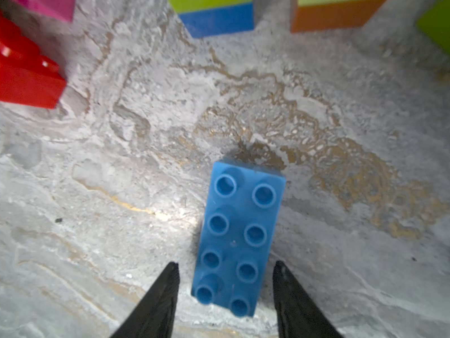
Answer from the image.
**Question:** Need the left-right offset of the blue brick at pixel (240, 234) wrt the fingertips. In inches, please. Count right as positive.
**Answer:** 0.2

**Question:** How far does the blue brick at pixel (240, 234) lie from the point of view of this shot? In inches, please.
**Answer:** 3.2

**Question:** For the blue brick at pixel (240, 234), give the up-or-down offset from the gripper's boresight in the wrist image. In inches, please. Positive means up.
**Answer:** 1.0

